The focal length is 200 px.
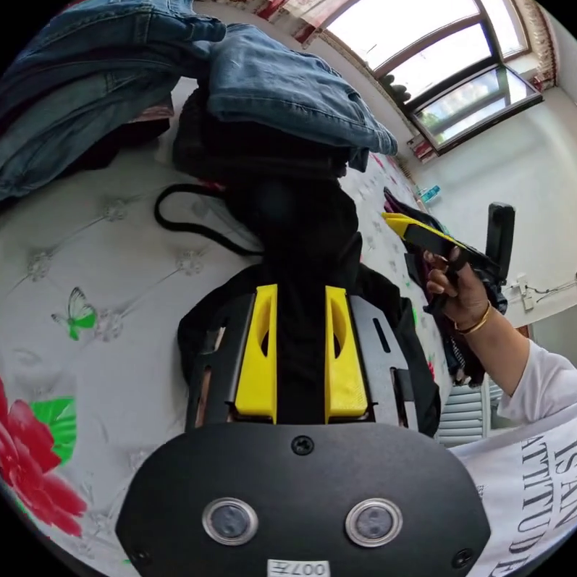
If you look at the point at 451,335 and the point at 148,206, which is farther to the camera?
the point at 451,335

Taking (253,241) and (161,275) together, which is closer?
(161,275)

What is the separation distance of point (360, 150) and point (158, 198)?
340 mm

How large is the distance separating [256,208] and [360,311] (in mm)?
238

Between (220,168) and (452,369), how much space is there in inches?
39.80

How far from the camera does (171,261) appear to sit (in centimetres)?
22.3

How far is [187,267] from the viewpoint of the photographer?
9.17 inches

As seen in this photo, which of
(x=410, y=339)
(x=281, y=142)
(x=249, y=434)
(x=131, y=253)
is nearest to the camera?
(x=249, y=434)

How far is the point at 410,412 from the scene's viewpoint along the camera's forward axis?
56 millimetres

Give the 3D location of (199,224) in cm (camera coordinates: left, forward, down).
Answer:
(12.4, 26.1, -8.8)

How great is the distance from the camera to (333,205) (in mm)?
279

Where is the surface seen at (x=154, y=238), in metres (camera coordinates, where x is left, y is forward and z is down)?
(0.165, 0.217, -0.060)

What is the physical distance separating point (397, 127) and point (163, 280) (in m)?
2.260

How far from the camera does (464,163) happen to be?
128.2 centimetres

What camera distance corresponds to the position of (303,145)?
0.299 m

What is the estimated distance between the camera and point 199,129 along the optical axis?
0.759ft

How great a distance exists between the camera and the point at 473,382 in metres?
0.599

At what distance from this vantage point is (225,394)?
0.214 feet

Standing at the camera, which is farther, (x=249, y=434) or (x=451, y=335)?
(x=451, y=335)

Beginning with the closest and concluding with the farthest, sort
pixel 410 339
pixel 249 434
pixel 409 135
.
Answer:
pixel 249 434 < pixel 410 339 < pixel 409 135

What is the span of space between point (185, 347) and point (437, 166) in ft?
8.219

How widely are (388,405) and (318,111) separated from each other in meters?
0.306

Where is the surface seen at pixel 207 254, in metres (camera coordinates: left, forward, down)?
(0.107, 0.255, -0.044)
